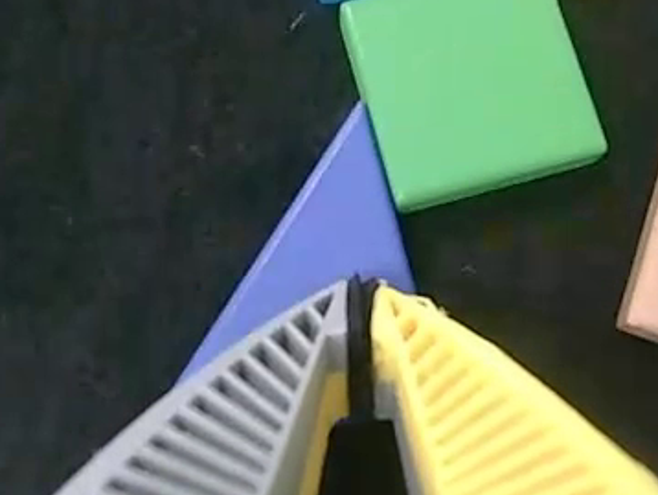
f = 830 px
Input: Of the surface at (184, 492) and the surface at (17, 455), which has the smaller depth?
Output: It's the surface at (184, 492).
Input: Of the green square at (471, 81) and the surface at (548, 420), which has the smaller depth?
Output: It's the surface at (548, 420).
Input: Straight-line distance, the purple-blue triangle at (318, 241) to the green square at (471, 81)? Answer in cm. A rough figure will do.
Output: The distance is about 4cm.
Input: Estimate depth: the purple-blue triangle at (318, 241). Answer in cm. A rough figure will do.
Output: The camera is 13cm from the purple-blue triangle at (318, 241).
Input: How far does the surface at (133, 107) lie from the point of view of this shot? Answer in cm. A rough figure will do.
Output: Around 14cm.
